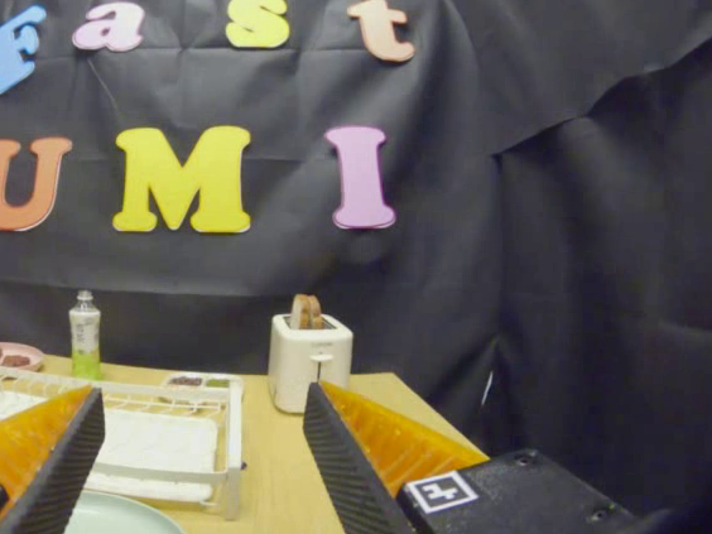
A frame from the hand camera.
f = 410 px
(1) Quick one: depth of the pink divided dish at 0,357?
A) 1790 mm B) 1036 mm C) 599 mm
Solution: C
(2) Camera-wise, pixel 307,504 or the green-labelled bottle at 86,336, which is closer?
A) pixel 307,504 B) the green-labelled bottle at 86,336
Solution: A
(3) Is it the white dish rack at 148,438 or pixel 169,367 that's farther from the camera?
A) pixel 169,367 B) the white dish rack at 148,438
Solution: A
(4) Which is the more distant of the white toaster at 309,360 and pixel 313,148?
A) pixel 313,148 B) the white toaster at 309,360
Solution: A
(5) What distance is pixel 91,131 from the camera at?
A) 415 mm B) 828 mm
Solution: B
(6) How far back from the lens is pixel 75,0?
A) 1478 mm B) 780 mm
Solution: B
